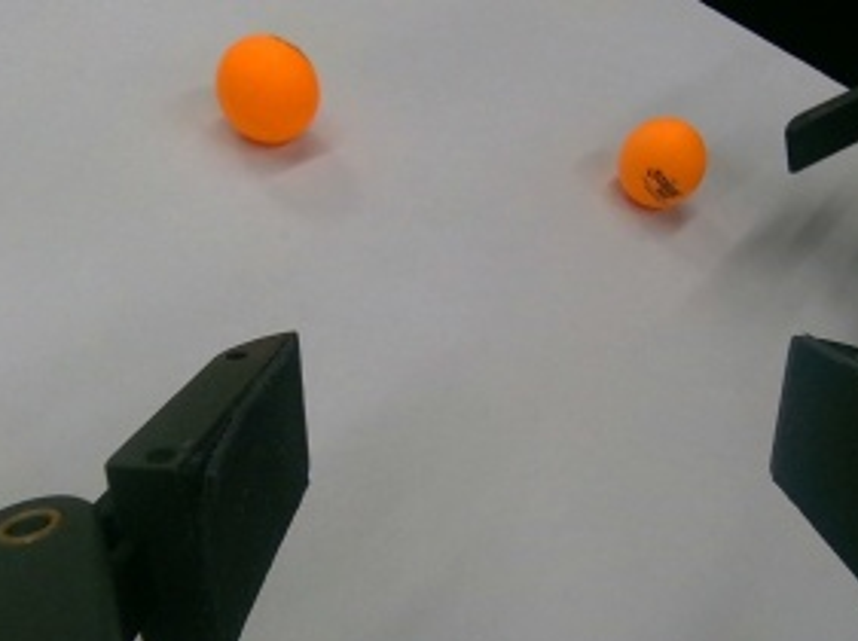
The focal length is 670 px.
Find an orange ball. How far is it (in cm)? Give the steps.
Pixel: (270, 86)
Opposite edges: (231, 124), (300, 55)
Span in the image = √((300 − 231)² + (124 − 55)²) = 98 px
Physical span ≈ 3.8 cm
Distance = focal length × physical span ÷ span in the image = 670 × 3.8 ÷ 98 = 26.0 cm
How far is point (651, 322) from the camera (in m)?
0.28
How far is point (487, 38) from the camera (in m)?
0.37
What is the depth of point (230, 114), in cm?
25.8
